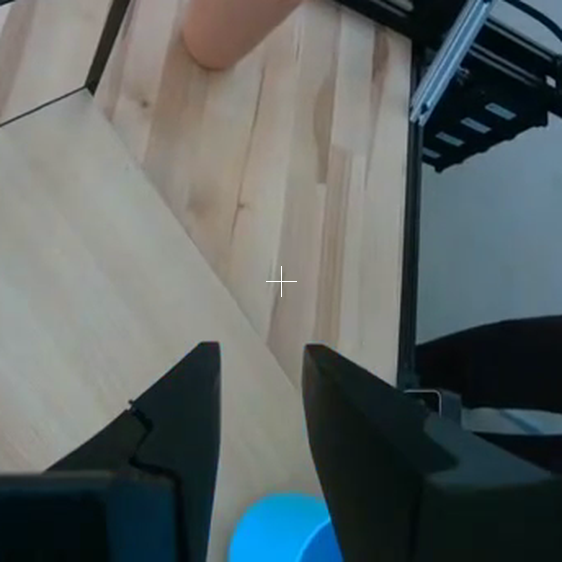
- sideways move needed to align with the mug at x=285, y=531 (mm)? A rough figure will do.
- Close to 30mm to the right.
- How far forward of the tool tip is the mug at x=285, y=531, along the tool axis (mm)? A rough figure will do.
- I'd say 141mm.
